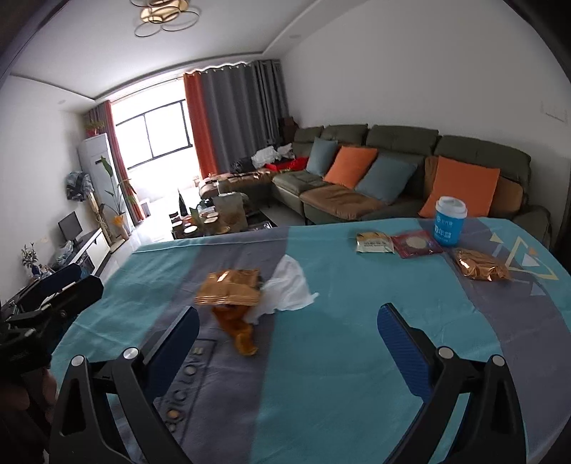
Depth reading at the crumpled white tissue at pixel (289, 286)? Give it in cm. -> 23.6 cm
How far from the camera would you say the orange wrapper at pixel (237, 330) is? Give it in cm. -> 22.2 cm
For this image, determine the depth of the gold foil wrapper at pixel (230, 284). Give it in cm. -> 23.3 cm
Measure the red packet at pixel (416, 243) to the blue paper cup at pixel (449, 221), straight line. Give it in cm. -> 7.0 cm
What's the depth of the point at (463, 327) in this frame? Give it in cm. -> 17.3 cm
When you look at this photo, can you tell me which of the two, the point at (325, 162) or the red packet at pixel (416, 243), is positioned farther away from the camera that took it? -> The point at (325, 162)
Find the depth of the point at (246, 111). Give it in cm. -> 319.0 cm
